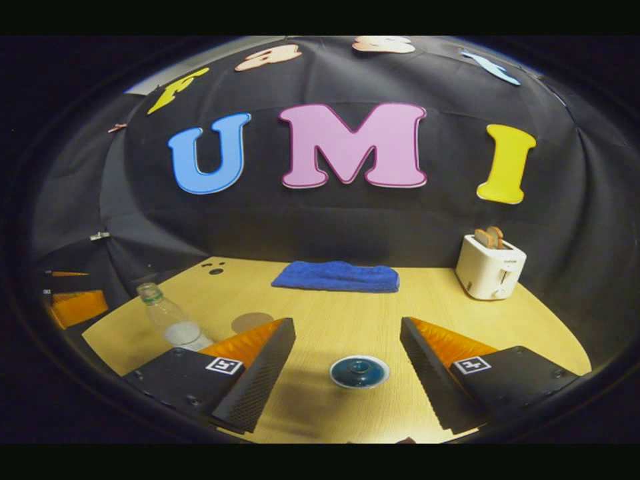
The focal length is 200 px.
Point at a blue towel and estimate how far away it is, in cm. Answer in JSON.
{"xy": [333, 275], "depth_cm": 57.7}
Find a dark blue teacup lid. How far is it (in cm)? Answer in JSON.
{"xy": [360, 371], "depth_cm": 27.2}
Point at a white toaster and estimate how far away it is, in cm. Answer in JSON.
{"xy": [490, 267], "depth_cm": 39.4}
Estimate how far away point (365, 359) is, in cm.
29.9
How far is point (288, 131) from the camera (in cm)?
40.5
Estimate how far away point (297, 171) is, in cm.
45.6
